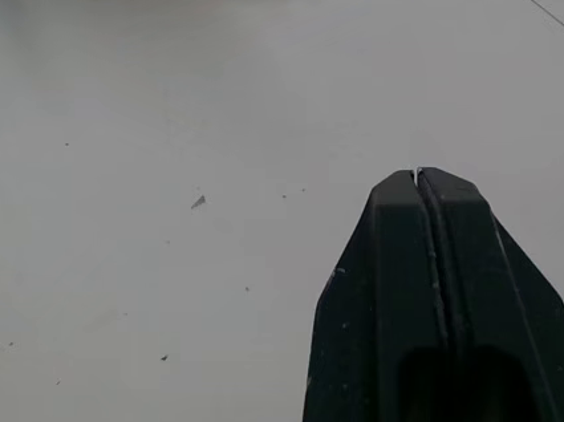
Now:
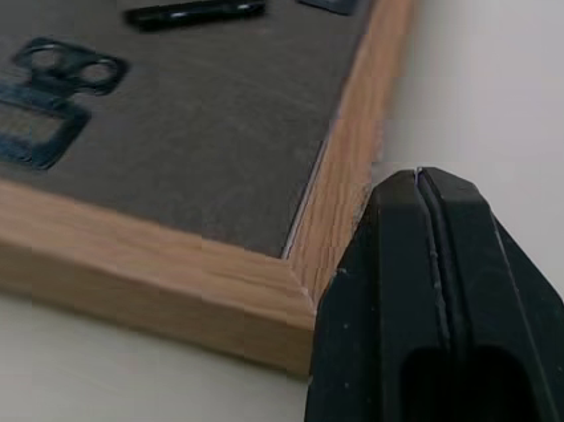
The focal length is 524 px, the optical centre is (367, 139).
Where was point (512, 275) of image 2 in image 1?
on the gripper
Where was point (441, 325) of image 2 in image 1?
on the gripper
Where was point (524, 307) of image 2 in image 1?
on the gripper
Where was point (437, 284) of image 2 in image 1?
on the gripper
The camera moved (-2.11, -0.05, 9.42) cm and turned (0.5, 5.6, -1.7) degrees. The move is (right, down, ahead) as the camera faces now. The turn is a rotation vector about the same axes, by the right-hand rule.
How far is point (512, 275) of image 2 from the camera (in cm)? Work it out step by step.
In image 1: it moves with the camera, so can't triangulate
Depth by eye ≈ 6.5 cm
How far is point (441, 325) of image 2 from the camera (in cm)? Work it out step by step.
In image 1: it moves with the camera, so can't triangulate
Depth by eye ≈ 6.0 cm
